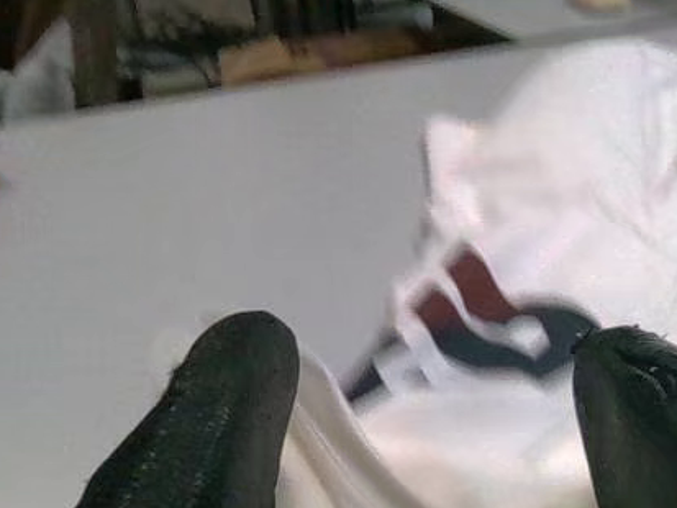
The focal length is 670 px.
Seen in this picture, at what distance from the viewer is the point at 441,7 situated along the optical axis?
92.6cm

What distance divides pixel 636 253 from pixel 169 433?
1.020 ft

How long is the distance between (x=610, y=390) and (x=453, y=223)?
11.49 inches

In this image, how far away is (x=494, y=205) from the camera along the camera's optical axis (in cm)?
38.0

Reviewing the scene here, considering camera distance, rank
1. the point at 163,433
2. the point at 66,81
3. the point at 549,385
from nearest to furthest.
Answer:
the point at 163,433 → the point at 549,385 → the point at 66,81

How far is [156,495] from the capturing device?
0.061 meters

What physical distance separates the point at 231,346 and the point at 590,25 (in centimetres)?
79.5

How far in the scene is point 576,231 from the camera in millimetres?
346

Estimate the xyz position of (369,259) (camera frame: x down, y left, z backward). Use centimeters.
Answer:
(0.4, -1.8, -37.2)

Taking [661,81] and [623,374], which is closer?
[623,374]

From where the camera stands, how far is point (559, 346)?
27.5 centimetres

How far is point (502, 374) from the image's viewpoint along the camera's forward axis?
0.263 meters

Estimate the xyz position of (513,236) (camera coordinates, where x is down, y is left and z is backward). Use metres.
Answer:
(-0.009, -0.093, -0.346)

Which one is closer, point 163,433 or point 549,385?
point 163,433

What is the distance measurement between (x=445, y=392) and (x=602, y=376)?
15.8 cm

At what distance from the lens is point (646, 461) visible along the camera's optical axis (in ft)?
0.235

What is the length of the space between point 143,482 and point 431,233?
12.71 inches

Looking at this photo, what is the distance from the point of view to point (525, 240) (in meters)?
0.344

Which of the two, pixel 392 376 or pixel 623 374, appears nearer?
pixel 623 374

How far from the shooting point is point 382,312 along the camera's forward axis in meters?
0.327

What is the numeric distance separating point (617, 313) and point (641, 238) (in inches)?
2.79

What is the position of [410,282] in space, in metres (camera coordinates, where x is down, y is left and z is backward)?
(0.015, -0.037, -0.336)

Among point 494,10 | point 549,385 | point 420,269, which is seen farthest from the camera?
point 494,10
